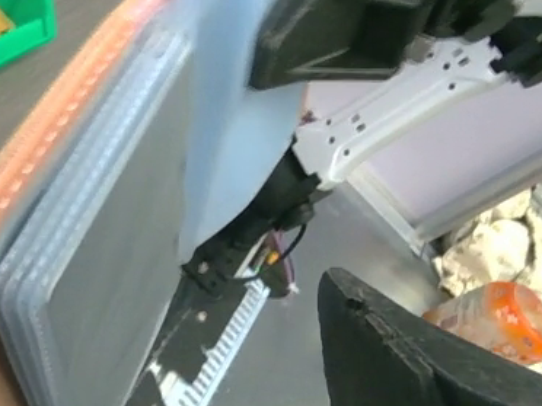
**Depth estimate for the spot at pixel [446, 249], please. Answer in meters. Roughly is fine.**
about 0.99 m

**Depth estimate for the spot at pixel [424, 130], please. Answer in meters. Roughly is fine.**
about 0.92 m

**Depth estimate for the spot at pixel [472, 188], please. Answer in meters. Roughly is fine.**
about 0.94 m

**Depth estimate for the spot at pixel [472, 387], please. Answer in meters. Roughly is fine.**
about 0.08 m

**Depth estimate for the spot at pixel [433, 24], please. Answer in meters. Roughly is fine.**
about 0.21 m

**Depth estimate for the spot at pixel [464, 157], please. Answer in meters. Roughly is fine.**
about 0.92 m

